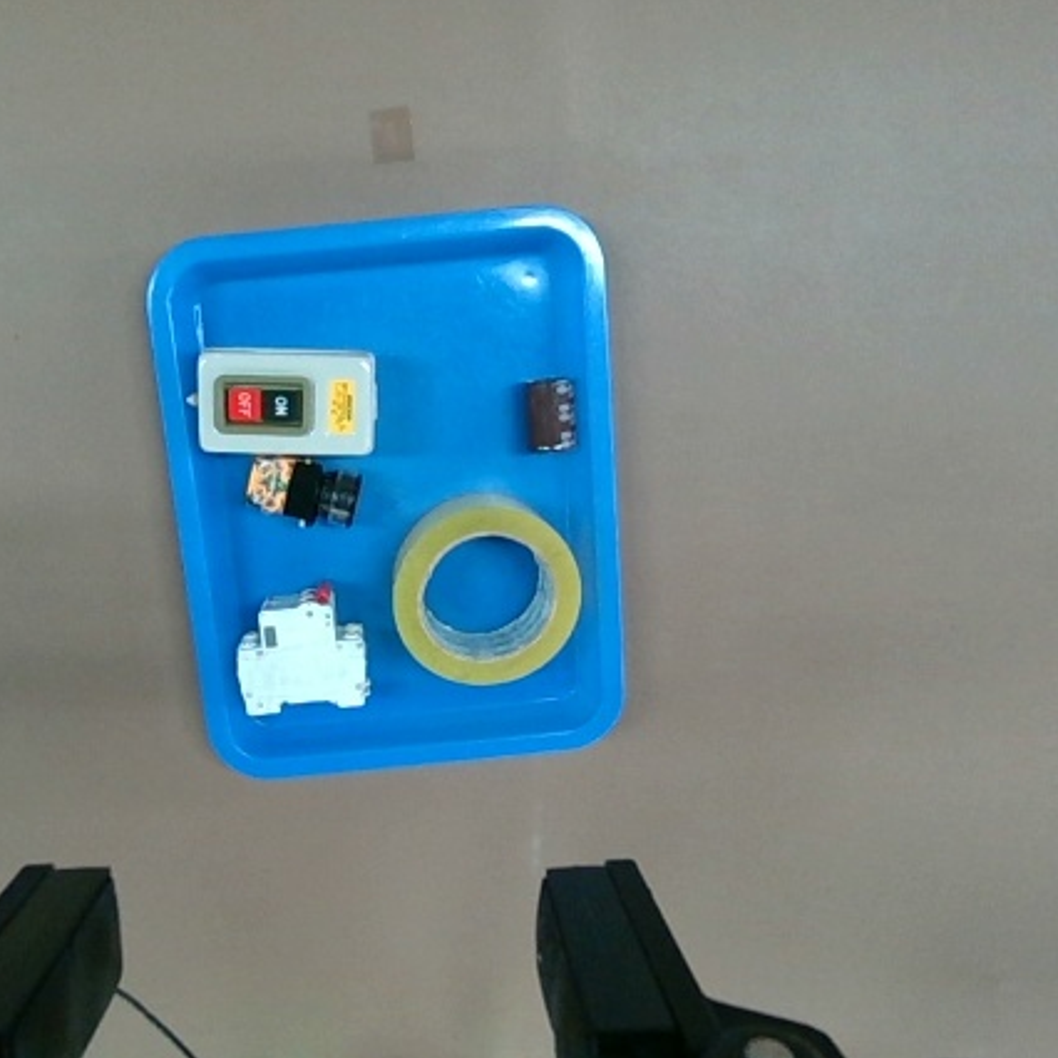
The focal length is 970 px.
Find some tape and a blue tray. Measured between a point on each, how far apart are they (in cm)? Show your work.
Tape: pixel (478, 659), depth ≈ 58.9 cm
Blue tray: pixel (478, 304), depth ≈ 58.4 cm
Difference across the image ≈ 21.6 cm
Depth difference = 58.9 - 58.4 = 0.5 cm
Distance = √(difference across the image² + depth difference²) = √(21.6² + 0.5²) = 21.6 cm
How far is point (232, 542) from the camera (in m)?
0.609
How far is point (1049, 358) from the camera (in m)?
0.598
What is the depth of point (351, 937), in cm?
68.1
